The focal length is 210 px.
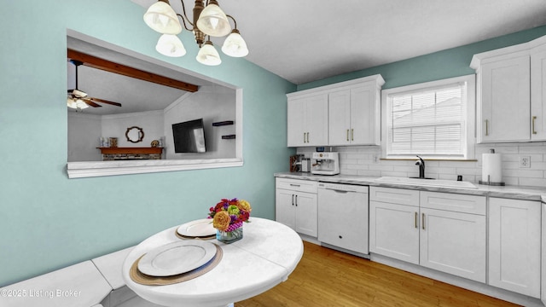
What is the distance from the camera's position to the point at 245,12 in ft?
6.44

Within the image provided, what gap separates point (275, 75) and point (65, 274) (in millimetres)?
3295

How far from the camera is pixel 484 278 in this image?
6.27 feet

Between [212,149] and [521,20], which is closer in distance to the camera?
[521,20]

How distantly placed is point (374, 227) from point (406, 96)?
73.0 inches

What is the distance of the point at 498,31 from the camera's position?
7.23 feet

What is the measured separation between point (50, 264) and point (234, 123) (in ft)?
10.3

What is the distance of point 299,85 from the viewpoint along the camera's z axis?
3.96 metres

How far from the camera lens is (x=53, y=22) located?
4.75ft

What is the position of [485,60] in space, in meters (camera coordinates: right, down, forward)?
(2.19, -0.96, 2.13)

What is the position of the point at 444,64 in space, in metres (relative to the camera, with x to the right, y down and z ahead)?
(2.15, -1.12, 2.60)

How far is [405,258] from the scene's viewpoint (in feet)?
7.53

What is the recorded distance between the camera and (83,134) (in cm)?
590

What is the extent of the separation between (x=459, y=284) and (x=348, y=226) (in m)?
1.13

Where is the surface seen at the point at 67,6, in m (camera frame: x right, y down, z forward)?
(-1.49, -1.07, 1.50)

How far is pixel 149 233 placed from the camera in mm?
1931

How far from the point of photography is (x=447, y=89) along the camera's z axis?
2635mm

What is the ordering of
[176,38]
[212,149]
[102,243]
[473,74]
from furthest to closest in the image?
1. [212,149]
2. [473,74]
3. [102,243]
4. [176,38]

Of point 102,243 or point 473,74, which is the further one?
point 473,74

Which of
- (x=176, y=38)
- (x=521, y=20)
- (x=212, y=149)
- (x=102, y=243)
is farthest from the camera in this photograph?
(x=212, y=149)

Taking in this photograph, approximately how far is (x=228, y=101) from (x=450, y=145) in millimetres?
3773

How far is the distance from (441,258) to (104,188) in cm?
320
